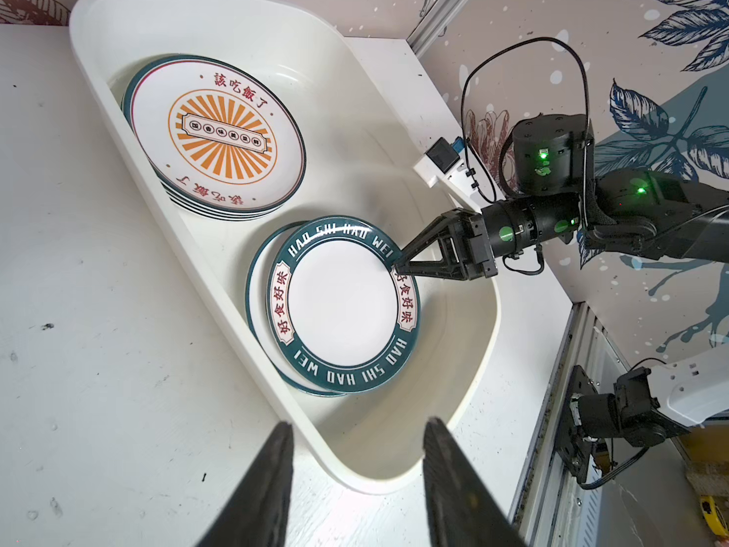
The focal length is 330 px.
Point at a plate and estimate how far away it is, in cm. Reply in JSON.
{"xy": [342, 307], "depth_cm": 37.5}
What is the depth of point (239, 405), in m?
0.293
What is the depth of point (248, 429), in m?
0.290
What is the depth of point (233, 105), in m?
0.384
